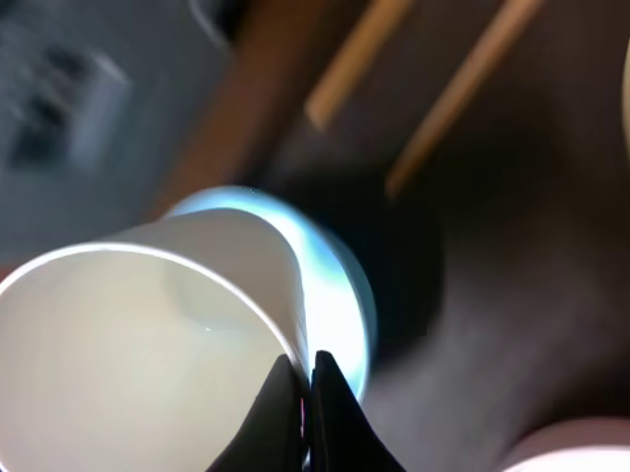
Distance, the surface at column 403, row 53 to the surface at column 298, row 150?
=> 67 millimetres.
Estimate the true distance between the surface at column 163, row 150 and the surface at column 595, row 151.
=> 211 millimetres.
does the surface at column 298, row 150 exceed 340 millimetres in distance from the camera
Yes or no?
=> No.
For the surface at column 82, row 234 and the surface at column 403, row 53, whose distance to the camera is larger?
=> The surface at column 82, row 234.
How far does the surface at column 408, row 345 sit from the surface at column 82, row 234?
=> 190 millimetres.
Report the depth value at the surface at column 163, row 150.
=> 245 millimetres.
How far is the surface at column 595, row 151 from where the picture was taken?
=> 164 millimetres.
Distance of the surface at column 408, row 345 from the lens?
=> 199 millimetres.
